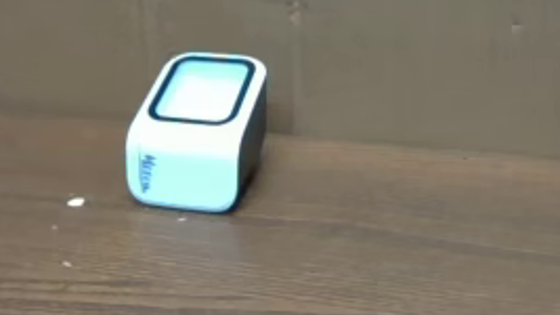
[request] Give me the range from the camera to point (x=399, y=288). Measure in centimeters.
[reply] About 43 cm from the camera.
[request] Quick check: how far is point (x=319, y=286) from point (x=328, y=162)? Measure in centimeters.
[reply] About 19 cm.
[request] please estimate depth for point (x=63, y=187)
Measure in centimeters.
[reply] The camera is 56 cm from point (x=63, y=187).
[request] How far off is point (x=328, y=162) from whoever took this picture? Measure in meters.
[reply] That's 0.60 m.
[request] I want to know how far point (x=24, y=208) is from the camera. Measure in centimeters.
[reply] Depth: 53 cm.
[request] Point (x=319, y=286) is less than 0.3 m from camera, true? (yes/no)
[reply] No.
